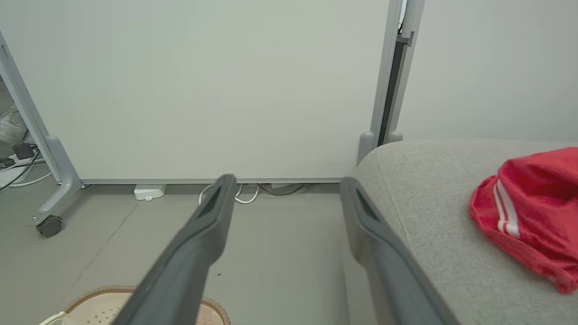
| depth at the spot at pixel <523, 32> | 595 mm |
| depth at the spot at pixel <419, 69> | 659 mm |
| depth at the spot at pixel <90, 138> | 785 mm |
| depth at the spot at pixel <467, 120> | 725 mm |
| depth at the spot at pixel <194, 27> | 623 mm |
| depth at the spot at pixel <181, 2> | 597 mm |
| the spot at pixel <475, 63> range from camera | 642 mm |
